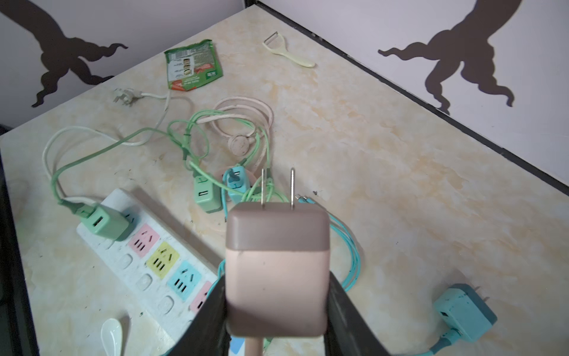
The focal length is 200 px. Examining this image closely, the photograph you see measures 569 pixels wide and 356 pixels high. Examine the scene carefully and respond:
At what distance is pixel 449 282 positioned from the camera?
0.885ft

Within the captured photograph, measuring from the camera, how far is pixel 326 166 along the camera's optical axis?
0.358 m

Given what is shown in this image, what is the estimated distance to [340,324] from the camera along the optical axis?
0.068 m

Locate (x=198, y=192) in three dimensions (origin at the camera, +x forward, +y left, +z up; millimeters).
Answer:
(265, 103, -29)

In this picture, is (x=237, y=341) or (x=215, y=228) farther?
(x=215, y=228)

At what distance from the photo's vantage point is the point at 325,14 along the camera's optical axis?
507mm

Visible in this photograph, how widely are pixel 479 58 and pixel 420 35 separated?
4.20 inches

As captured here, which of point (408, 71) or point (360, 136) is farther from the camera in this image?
point (408, 71)

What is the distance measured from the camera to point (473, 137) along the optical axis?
38.9 cm

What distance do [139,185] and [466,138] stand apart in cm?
60.5

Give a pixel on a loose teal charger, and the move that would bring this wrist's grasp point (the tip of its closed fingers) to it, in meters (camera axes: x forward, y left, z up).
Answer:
[461, 315], offset (0.140, -0.219, -0.110)

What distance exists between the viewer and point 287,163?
0.365 meters

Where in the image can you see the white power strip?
(101, 244)

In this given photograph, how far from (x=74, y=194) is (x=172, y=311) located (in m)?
0.286

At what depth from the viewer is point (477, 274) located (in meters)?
0.273

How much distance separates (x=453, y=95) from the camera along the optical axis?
1.305 feet

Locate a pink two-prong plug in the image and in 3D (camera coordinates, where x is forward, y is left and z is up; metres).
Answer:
(277, 270), at (0.075, -0.001, -0.035)

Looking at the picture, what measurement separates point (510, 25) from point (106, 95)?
30.41 inches

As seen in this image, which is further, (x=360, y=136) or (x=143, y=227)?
(x=360, y=136)

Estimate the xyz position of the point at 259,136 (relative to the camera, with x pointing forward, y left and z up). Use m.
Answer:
(0.381, 0.032, 0.058)
